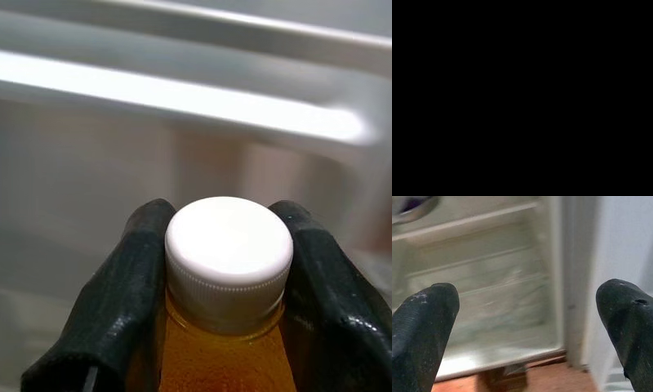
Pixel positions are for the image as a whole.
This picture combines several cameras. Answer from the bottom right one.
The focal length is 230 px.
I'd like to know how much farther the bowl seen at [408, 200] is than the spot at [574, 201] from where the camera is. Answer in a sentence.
Seen from the camera, the bowl seen at [408, 200] lies further off than the spot at [574, 201] by about 0.154m.

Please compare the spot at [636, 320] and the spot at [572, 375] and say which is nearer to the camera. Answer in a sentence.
Weighing the spot at [636, 320] against the spot at [572, 375] for camera distance, the nearer is the spot at [636, 320].

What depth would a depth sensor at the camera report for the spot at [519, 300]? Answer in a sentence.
Relative to the camera, the spot at [519, 300] sits at a depth of 0.602m.

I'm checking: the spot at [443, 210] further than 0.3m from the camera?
Yes

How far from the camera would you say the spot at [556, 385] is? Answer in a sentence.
The spot at [556, 385] lies at roughly 0.654m from the camera.

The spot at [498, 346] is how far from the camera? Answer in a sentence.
The distance from the camera to the spot at [498, 346] is 0.692m.

